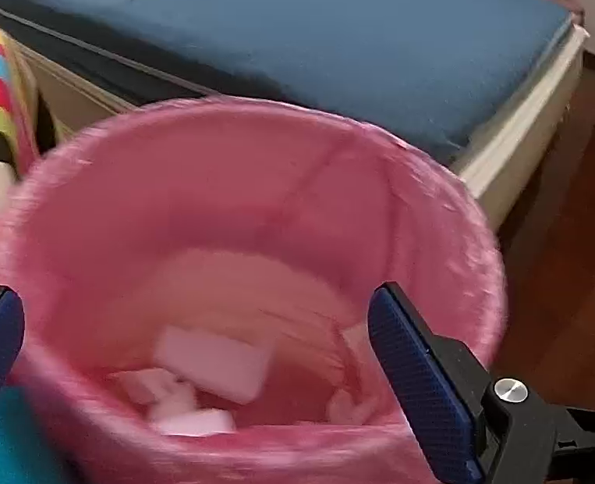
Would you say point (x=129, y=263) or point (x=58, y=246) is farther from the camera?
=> Point (x=129, y=263).
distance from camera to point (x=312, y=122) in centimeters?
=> It's 29.0 centimeters away.
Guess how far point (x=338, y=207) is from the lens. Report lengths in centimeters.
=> 31.5 centimeters or so.
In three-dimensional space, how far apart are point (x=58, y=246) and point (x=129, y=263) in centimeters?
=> Around 7.6 centimeters.
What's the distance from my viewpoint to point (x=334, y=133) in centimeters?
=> It's about 29.0 centimeters away.
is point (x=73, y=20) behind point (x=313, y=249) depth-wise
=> Yes.
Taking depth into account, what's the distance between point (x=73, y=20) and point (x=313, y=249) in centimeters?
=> It comes to 97.9 centimeters.
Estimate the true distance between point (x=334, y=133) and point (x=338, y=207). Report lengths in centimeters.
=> Looks like 5.0 centimeters.
